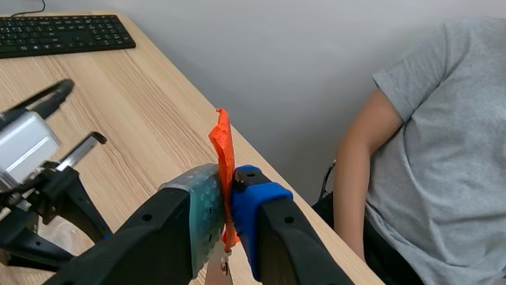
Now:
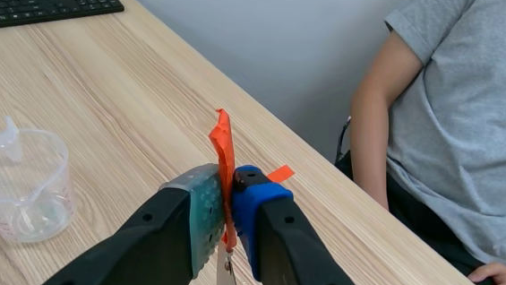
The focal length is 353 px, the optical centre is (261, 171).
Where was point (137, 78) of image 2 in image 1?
[143, 115]
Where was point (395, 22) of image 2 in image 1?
[381, 81]
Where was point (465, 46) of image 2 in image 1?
[441, 111]
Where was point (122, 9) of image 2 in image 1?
[133, 46]
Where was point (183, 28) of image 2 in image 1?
[187, 63]
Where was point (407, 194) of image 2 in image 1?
[382, 239]
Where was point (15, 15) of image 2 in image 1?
[36, 46]
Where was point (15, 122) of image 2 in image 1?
hidden
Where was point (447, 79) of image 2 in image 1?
[424, 138]
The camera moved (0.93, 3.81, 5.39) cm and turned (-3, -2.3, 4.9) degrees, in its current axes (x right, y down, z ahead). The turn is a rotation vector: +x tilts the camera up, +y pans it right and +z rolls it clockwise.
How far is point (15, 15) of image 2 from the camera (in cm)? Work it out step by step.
Same point in image 1: (36, 46)
Lens distortion: too large to triangulate
Estimated depth ≈ 59.3 cm
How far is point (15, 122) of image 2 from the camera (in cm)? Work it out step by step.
Same point in image 1: hidden, so can't triangulate
Estimated depth ≈ 45.8 cm
